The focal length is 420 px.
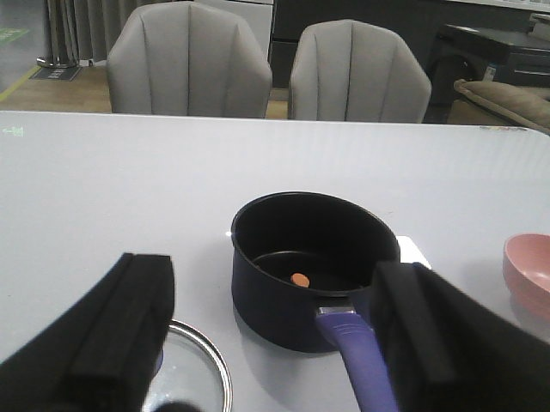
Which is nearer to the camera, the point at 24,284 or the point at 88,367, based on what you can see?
the point at 88,367

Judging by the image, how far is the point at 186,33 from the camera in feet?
3.91

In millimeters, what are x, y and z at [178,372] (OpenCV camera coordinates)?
(-85, 161, 373)

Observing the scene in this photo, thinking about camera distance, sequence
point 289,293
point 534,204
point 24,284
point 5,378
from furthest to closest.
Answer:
point 534,204, point 24,284, point 289,293, point 5,378

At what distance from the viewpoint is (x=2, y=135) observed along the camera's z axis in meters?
0.72

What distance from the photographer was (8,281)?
1.444 feet

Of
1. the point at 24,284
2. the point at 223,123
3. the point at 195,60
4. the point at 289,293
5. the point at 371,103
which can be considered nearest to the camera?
the point at 289,293

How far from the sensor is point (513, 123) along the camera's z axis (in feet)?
4.91

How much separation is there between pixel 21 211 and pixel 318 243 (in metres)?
0.38

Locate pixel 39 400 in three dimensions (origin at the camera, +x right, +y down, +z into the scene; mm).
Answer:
(-36, 33, 66)

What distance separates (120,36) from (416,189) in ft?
2.67

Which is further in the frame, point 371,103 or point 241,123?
point 371,103

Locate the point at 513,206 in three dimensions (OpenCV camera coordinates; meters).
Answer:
(0.410, 0.030, 0.737)

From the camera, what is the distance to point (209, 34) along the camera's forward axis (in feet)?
3.93

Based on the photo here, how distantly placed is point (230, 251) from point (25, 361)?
0.46m

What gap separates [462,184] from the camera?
78.4cm

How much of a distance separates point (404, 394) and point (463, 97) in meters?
1.85

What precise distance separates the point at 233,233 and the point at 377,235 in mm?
154

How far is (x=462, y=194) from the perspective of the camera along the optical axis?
752 mm

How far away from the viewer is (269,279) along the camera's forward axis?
0.36 m

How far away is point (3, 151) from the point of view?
26.45 inches

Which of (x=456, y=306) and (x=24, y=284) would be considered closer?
(x=456, y=306)
